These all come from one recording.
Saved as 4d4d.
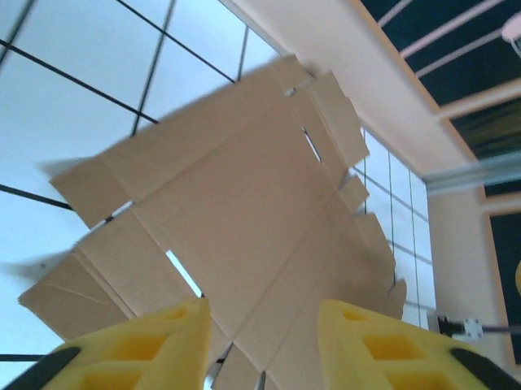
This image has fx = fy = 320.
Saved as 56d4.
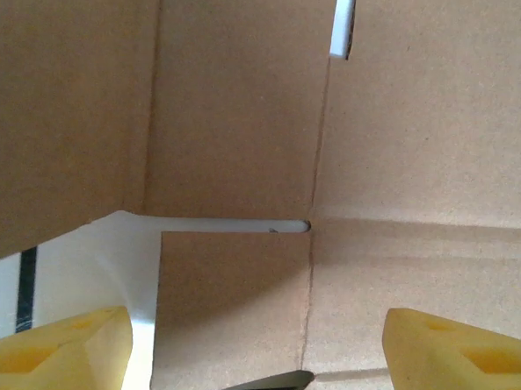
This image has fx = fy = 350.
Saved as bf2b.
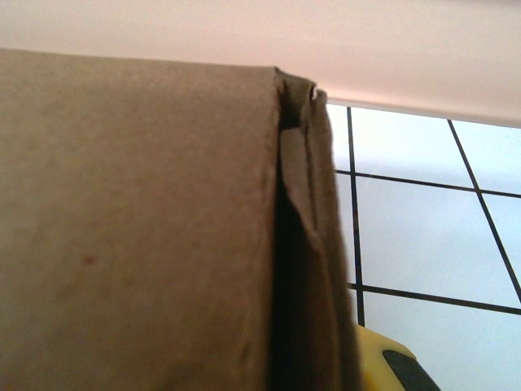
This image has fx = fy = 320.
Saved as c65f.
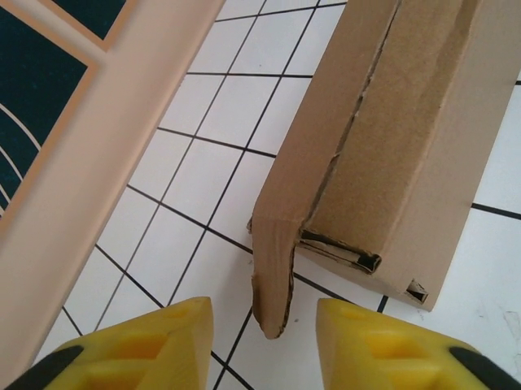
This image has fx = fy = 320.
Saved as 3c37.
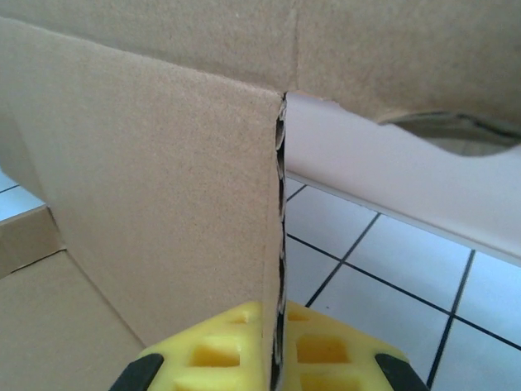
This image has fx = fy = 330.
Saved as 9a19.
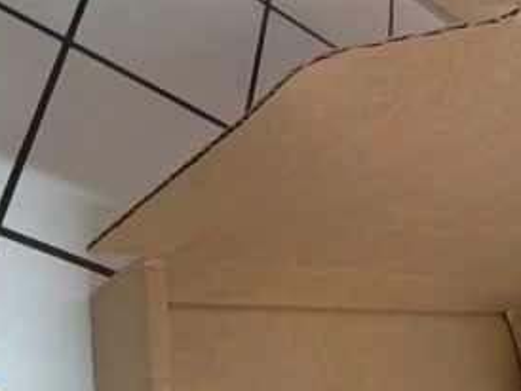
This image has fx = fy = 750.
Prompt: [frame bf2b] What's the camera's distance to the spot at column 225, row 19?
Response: 12.5 inches

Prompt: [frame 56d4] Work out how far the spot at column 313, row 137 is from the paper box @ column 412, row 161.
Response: 1.5 inches

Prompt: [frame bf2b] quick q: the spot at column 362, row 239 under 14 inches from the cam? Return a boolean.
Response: true

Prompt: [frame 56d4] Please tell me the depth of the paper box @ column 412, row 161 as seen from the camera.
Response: 4.7 inches

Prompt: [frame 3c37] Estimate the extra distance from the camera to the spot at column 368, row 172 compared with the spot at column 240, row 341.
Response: 13.4 inches

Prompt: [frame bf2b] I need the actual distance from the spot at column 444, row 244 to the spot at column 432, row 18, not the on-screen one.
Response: 8.3 inches

